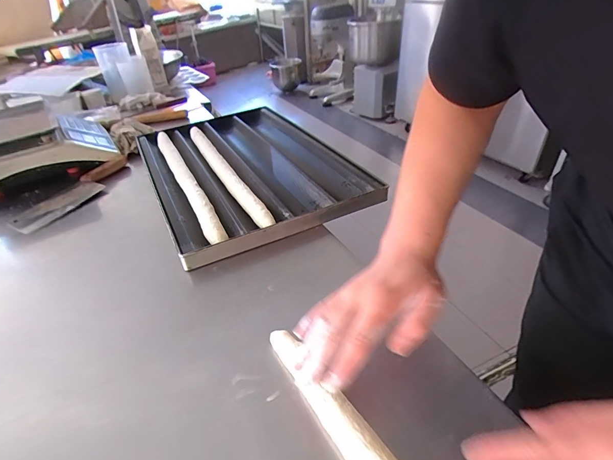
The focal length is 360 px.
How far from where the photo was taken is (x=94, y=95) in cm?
135.4

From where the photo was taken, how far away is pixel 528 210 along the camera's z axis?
224.6 centimetres

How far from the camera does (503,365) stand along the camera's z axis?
128.4cm

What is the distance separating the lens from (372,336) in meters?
0.329

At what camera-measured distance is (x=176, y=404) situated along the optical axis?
1.243 feet

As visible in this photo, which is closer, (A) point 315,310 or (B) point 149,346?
(A) point 315,310

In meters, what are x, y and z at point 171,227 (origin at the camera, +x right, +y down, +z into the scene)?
(-0.235, -0.005, 0.601)

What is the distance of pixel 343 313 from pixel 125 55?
1531 mm

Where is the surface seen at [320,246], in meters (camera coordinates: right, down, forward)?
(0.022, 0.028, 0.606)

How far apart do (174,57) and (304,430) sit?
1.949m

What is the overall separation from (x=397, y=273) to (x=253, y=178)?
454 millimetres

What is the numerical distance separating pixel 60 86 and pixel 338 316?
1.576 metres

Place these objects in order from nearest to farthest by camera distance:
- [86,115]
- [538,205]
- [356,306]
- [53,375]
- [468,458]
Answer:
[468,458]
[356,306]
[53,375]
[86,115]
[538,205]

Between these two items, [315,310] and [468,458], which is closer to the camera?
[468,458]

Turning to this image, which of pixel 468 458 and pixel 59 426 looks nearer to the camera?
pixel 468 458

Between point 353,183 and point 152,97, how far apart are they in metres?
1.020

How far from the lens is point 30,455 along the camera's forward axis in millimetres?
340

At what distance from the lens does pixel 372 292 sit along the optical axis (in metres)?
0.356

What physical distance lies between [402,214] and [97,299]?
0.452 metres

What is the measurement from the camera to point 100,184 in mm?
804

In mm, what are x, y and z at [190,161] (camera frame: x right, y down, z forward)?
(-279, -163, 838)

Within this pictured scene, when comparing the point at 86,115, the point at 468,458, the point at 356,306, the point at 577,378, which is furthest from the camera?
the point at 86,115

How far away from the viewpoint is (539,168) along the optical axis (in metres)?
2.184
